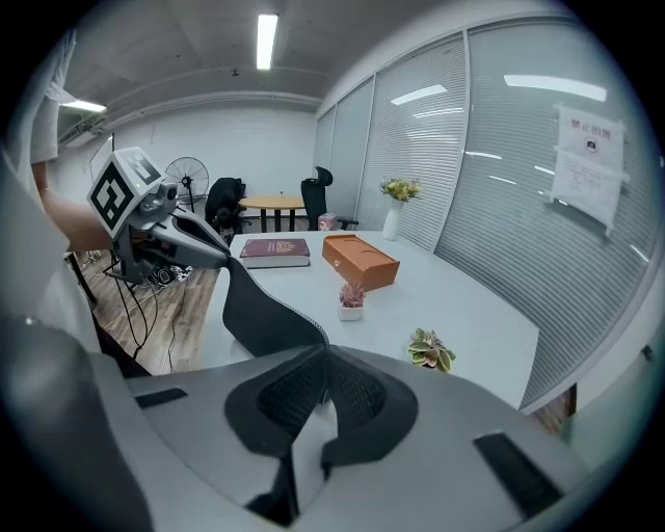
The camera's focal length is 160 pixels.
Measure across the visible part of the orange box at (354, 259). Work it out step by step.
Real size ≈ 26.2 cm
Endpoints: (324, 242), (392, 282)
Size in the image = √((392 - 324)² + (282 - 242)²) = 79 px
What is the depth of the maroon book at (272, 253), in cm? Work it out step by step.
Real size ≈ 21.8 cm
Endpoints: (240, 253), (309, 253)
Size in the image = 309 - 240 = 69 px
Distance = focal length · real size / size in the image = 160 · 21.8 / 69 = 50.6 cm
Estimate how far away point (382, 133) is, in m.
1.18
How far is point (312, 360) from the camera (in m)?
0.09
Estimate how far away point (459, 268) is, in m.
0.80
